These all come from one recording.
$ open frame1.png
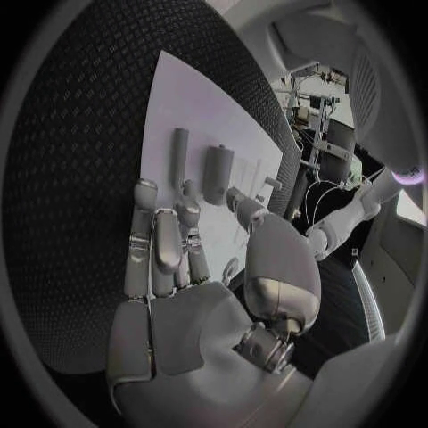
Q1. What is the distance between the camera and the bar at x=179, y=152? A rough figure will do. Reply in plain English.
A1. The scene depth at the bar at x=179, y=152 is 0.12 m.

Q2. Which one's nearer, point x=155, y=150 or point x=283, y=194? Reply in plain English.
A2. When point x=155, y=150 and point x=283, y=194 are compared by distance to the camera, the closer is point x=155, y=150.

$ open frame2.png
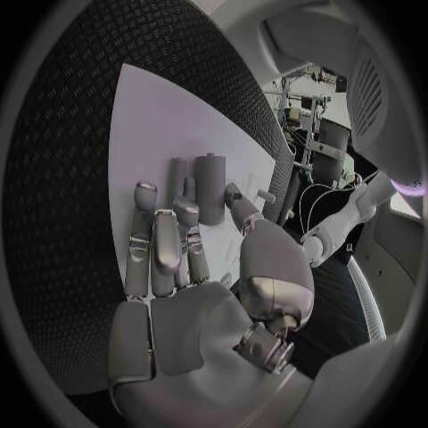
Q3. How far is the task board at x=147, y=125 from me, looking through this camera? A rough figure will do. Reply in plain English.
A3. Seen from the camera, the task board at x=147, y=125 lies at a depth of 0.08 m.

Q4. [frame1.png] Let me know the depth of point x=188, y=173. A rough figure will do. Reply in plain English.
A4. The distance between the camera and point x=188, y=173 comes out to 0.14 m.

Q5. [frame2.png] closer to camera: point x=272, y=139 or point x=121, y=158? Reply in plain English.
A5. Of point x=121, y=158 and point x=272, y=139, the one nearer the lens is point x=121, y=158.

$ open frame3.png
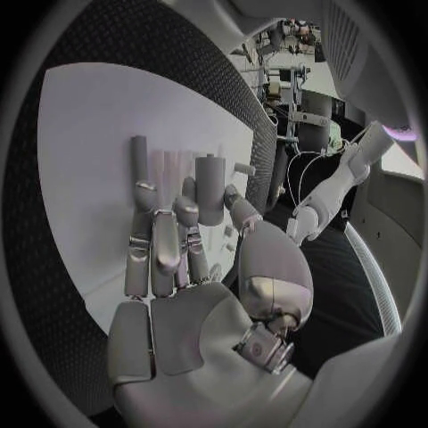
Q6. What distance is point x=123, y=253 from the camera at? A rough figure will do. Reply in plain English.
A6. Measured from the camera, point x=123, y=253 is 0.11 m away.

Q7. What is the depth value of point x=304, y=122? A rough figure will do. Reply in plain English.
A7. The scene depth at point x=304, y=122 is 0.83 m.

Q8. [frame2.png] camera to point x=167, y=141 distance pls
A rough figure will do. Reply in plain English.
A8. The distance from the camera to point x=167, y=141 is 0.10 m.

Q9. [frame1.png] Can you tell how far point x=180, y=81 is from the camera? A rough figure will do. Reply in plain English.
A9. Judging by eye, point x=180, y=81 is 0.10 m from the camera.

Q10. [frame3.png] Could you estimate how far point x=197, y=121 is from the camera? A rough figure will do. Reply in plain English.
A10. Along the camera's viewing axis, point x=197, y=121 is 0.14 m out.

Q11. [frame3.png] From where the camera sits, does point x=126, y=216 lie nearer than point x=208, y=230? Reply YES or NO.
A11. YES

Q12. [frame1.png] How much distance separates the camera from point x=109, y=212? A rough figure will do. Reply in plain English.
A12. The camera is separated from point x=109, y=212 by 0.10 m.

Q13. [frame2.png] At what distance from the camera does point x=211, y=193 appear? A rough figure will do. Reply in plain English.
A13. Measured from the camera, point x=211, y=193 is 0.13 m away.

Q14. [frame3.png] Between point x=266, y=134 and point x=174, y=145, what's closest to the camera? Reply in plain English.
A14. Looking at point x=266, y=134 and point x=174, y=145, the camera sits closer to point x=174, y=145.

